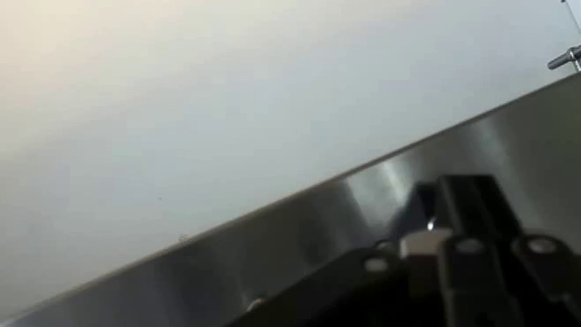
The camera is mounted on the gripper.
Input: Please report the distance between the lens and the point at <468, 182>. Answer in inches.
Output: 6.2 in.
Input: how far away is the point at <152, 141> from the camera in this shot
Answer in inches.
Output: 24.3 in.
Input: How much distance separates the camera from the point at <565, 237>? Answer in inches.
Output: 6.9 in.
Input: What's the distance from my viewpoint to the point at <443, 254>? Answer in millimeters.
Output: 124 mm.
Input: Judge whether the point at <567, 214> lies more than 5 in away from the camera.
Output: Yes.
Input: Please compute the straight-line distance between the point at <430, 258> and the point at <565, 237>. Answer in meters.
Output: 0.065 m.
